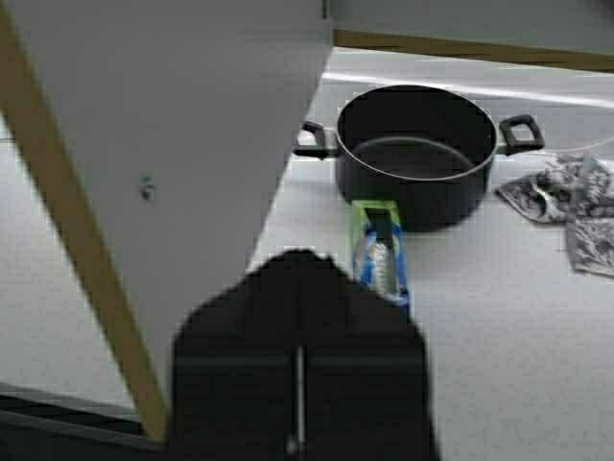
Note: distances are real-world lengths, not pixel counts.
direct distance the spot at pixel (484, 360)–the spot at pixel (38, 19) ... 625 mm
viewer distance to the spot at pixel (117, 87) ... 207 mm
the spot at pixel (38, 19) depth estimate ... 164 mm
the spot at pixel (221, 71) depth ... 306 mm
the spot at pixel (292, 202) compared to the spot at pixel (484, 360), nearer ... The spot at pixel (484, 360)
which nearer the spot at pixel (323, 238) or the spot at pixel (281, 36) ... The spot at pixel (281, 36)
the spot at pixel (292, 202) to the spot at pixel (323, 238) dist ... 83 mm
